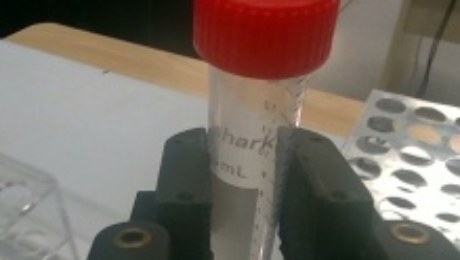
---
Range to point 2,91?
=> 43.4 centimetres
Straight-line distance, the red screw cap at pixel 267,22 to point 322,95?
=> 43.7 centimetres
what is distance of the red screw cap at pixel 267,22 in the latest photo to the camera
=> 5.9 centimetres
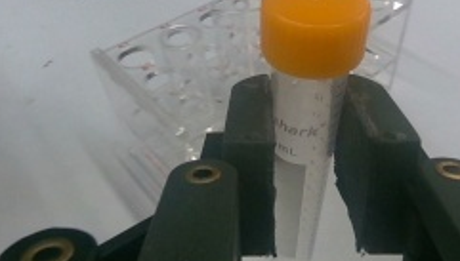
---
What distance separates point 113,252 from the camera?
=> 6.7 centimetres
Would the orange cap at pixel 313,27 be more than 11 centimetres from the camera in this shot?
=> no
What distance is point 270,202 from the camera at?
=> 7.9 centimetres
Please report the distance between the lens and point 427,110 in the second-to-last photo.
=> 29.0 centimetres
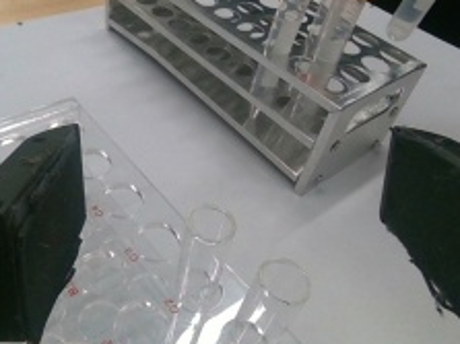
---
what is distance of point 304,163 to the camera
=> 30.0 centimetres
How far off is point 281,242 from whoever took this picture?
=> 27.1 centimetres
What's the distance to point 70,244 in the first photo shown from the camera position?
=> 25.4 centimetres
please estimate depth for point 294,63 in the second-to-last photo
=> 6.9 centimetres
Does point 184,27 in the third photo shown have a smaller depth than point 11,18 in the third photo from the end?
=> yes
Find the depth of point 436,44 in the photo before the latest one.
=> 29.9 centimetres
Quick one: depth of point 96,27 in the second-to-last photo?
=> 35.3 centimetres
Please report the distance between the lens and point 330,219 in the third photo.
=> 29.2 centimetres
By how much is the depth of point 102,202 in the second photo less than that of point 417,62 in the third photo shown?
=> 7.3 centimetres
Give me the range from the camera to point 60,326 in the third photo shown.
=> 13.9 centimetres
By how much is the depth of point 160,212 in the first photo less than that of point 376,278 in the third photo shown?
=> 19.4 centimetres
